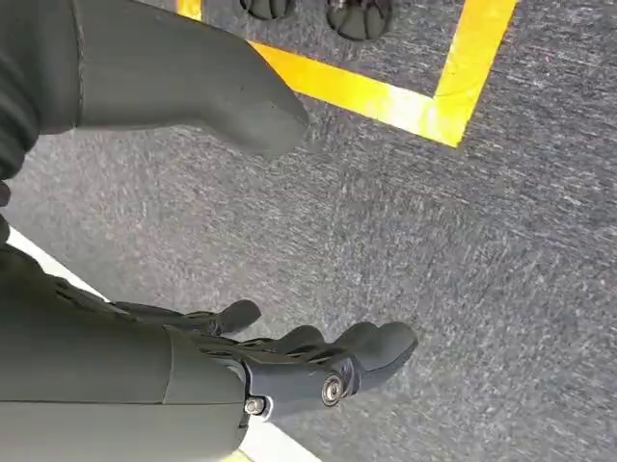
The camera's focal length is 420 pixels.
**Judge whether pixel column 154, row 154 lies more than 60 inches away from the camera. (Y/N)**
N

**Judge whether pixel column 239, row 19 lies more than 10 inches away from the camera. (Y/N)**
Y

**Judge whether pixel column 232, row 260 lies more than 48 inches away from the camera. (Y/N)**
N

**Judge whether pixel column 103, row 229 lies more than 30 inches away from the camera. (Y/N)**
Y

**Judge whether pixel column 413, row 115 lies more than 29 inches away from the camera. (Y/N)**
N

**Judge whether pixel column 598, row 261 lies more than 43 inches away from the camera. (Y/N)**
N

